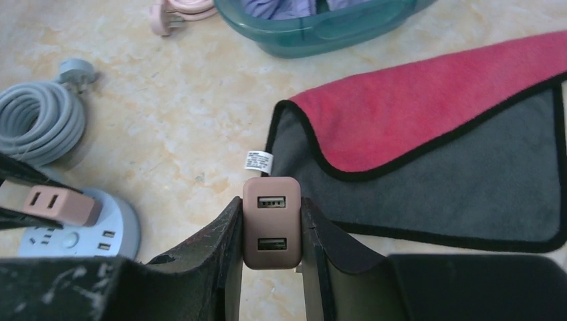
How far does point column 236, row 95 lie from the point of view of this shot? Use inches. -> That's 13.4 inches.
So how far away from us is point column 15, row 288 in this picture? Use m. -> About 0.031 metres.
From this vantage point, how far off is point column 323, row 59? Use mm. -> Estimated at 338 millimetres.
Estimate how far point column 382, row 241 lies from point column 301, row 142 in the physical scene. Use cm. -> Straight line: 12.5 centimetres.
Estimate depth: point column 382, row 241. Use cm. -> About 27.3 centimetres from the camera.
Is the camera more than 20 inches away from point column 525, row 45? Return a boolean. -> false
